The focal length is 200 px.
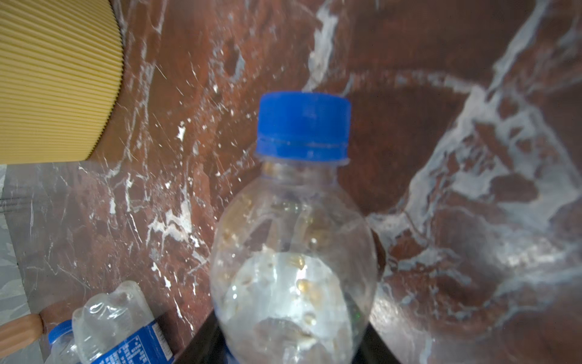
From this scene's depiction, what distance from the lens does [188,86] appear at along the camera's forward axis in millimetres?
172

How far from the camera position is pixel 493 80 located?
84 mm

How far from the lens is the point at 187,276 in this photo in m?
0.19

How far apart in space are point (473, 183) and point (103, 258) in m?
0.39

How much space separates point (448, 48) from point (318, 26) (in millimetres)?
66

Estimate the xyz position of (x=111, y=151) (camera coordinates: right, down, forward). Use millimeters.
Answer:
(-203, -36, 243)

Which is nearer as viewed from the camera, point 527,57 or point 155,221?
point 527,57

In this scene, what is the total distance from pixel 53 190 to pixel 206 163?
15.16 inches

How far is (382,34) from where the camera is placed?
0.10 metres

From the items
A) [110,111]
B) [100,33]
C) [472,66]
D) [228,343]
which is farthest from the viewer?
[110,111]

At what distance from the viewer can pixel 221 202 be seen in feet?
0.54

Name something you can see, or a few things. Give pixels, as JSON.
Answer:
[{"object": "blue-capped bottle", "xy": [292, 252]}]

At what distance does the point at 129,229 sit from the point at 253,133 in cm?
20.0

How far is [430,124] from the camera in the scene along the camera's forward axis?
0.312 ft

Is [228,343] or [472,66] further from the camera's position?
[472,66]

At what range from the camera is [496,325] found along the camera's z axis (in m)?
0.09

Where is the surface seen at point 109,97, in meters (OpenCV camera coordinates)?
(-0.185, -0.087, 0.219)

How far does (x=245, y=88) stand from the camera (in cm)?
14.4
